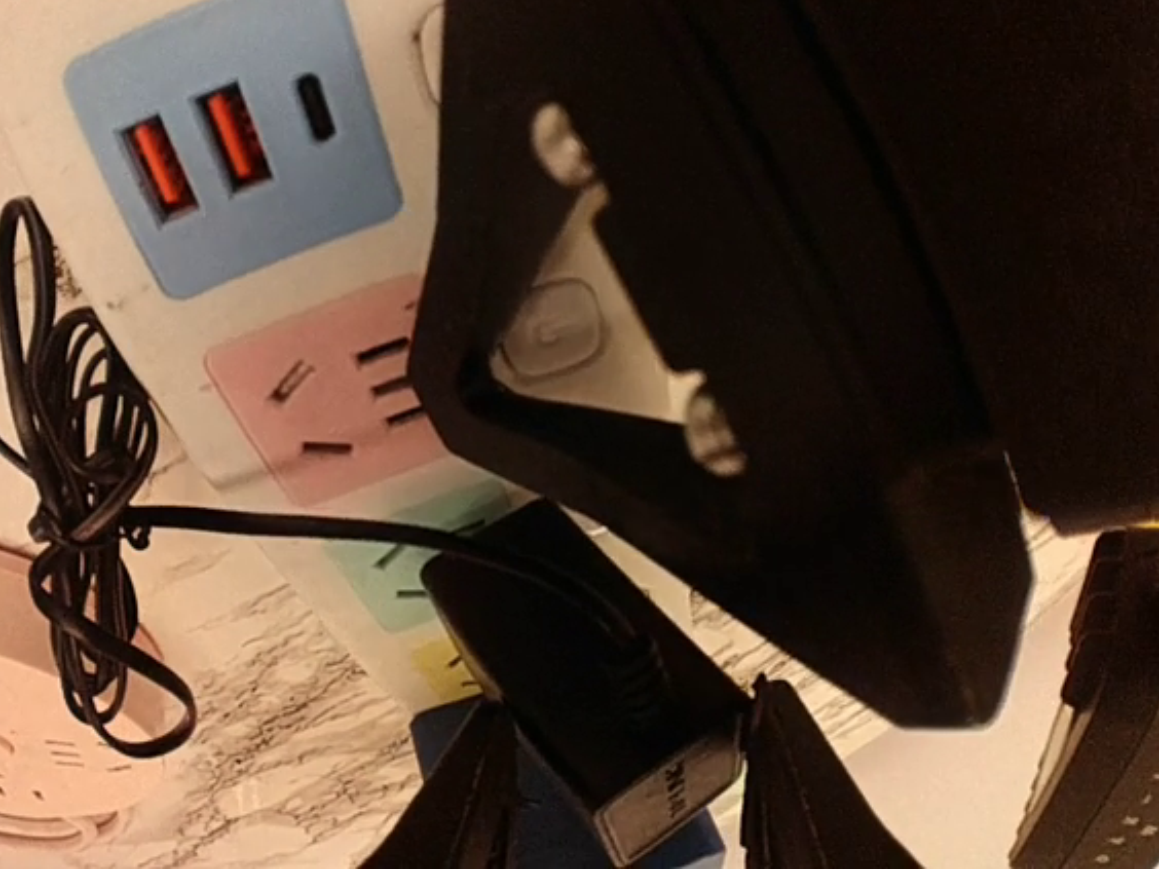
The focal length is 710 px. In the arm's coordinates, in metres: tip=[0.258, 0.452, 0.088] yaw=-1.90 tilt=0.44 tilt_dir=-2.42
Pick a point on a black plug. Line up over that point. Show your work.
Black plug: at (636, 720)
Where the gripper would land: (616, 730)
Offset right in the image ≈ 0.002 m
Offset up in the image ≈ 0.005 m
Image right, in the arm's axes = (cos(yaw), sin(yaw)) = (cos(-1.90), sin(-1.90)) = (-0.323, -0.946)
Image up, in the arm's axes = (-sin(yaw), cos(yaw)) = (0.946, -0.323)
Move = offset right × image right + offset up × image up = 0.002 × (-0.323, -0.946) + 0.005 × (0.946, -0.323) = (0.004, -0.004) m
Target = tip + move = (0.258, 0.452) + (0.004, -0.004) = (0.262, 0.448) m
Length of the move = √(0.004² + (-0.004)²) = 0.006 m
Lined up already (within 0.02 m)? 0.006 < 0.02, so yes
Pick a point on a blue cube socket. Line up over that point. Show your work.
Blue cube socket: at (229, 118)
Where the gripper would land: (616, 730)
Offset right in the image ≈ -0.030 m
Offset up in the image ≈ 0.076 m
Image right, in the arm's axes = (cos(yaw), sin(yaw)) = (cos(-1.90), sin(-1.90)) = (-0.323, -0.946)
Image up, in the arm's axes = (-sin(yaw), cos(yaw)) = (0.946, -0.323)
Move = offset right × image right + offset up × image up = -0.030 × (-0.323, -0.946) + 0.076 × (0.946, -0.323) = (0.082, 0.004) m
Target = tip + move = (0.258, 0.452) + (0.082, 0.004) = (0.340, 0.456) m
Length of the move = √(0.082² + 0.004²) = 0.082 m
Lined up already (within 0.02 m)? 0.082 ≥ 0.02, so no
